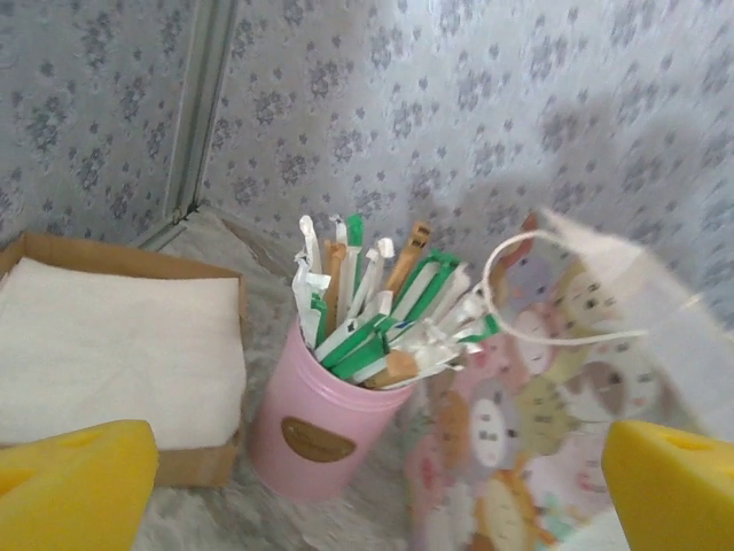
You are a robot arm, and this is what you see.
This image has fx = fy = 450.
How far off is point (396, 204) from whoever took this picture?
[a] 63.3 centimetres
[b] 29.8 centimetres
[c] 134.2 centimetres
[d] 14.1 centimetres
a

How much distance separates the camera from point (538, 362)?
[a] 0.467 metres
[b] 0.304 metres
b

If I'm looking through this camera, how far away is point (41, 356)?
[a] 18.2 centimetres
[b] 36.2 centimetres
b

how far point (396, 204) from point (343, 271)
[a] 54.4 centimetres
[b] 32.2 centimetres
b

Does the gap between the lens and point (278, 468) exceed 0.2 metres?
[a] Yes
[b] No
a

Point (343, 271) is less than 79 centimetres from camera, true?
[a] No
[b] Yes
b

